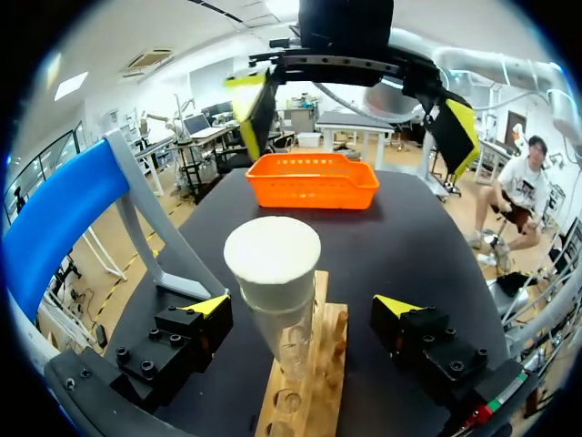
Query: Depth to the point at (x=167, y=190), please. Measure in m. Answer in JSON.
Result: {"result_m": 2.50}
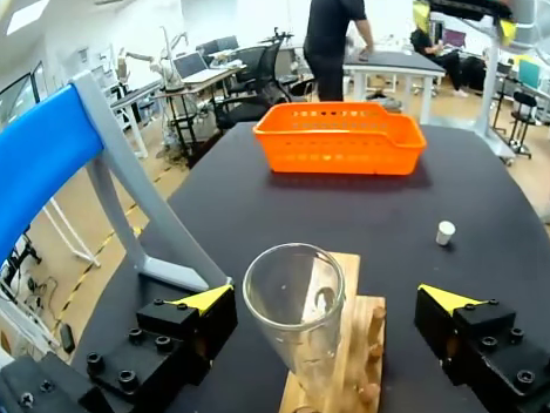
Query: Depth to the wooden rack at (x=335, y=404), please. Measure in m. Answer in JSON.
Result: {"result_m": 0.11}
